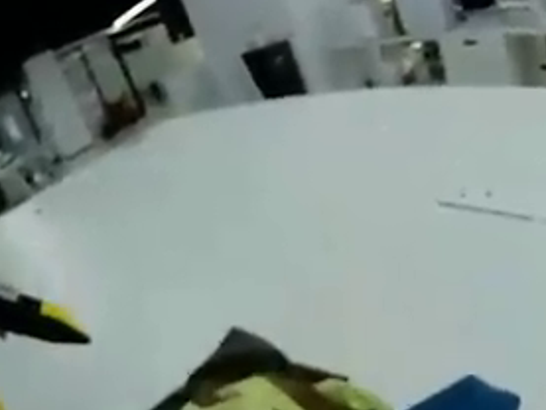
Input: Which of these two is further from the camera: pixel <229, 379>, pixel <156, 150>?
Options: pixel <156, 150> | pixel <229, 379>
Output: pixel <156, 150>
Input: Camera-to-pixel <359, 14> range?
Options: 2.49 metres | 1.48 metres | 4.22 metres
Output: 2.49 metres
Input: What depth does the camera see pixel <247, 91> at?
Options: 0.89 metres | 3.37 metres | 1.74 metres
Output: 3.37 metres
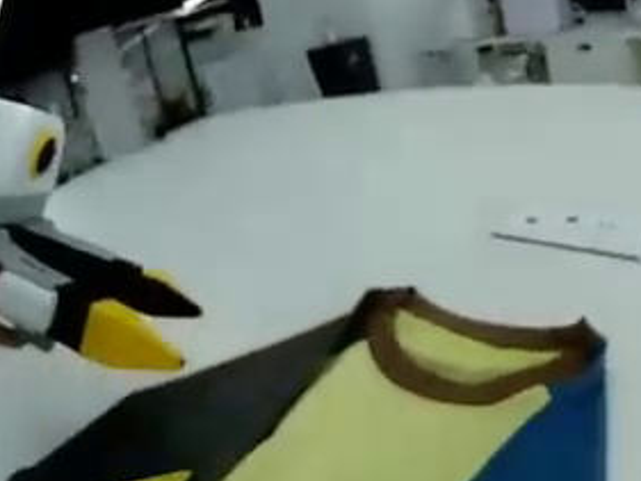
Input: Which of these two is further from the camera: pixel <557, 368>, pixel <630, 406>?
Options: pixel <630, 406> | pixel <557, 368>
Output: pixel <557, 368>
Input: Camera-to-pixel <521, 276> range?
Options: 0.59 metres | 0.16 metres | 0.31 metres
Output: 0.31 metres
Input: What depth does the camera see pixel <338, 245> at?
Options: 0.44 metres | 0.22 metres
Output: 0.44 metres
